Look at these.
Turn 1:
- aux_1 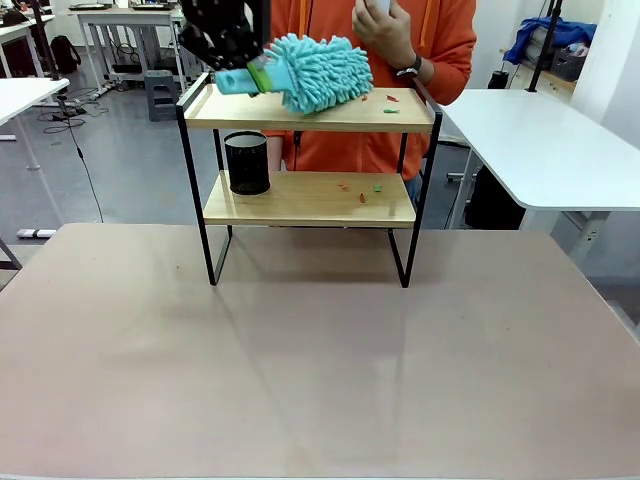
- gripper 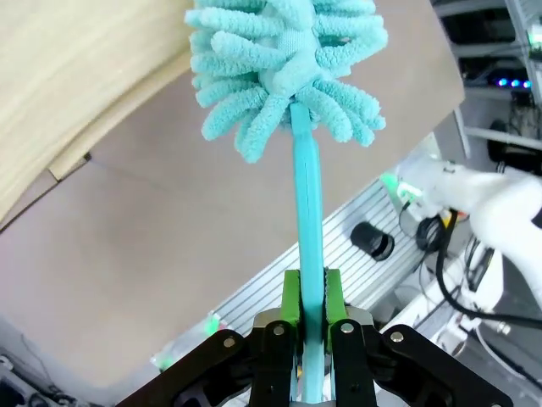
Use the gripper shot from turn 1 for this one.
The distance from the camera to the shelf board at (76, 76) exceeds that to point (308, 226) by 15 centimetres.
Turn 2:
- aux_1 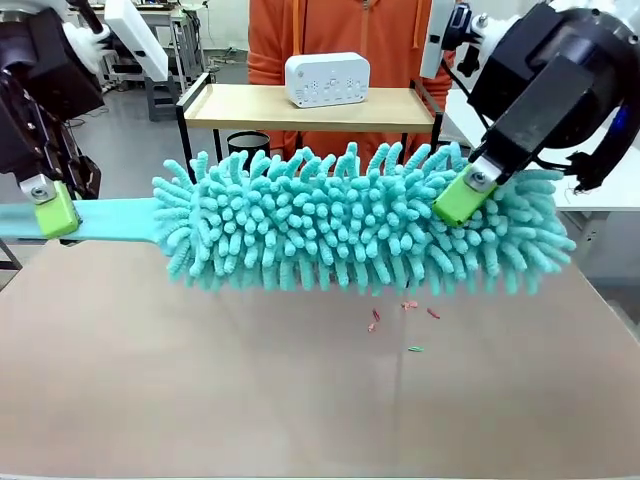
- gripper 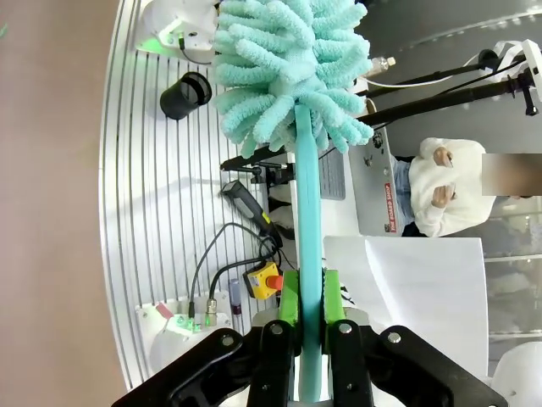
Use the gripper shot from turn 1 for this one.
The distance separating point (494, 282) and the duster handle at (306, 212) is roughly 139 centimetres.
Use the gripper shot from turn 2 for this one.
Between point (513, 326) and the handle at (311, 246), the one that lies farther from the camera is point (513, 326).
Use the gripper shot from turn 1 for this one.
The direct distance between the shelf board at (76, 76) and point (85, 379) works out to 66 centimetres.
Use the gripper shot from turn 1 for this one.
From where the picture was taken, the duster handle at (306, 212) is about 12 centimetres away.
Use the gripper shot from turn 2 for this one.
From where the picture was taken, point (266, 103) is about 13 centimetres away.
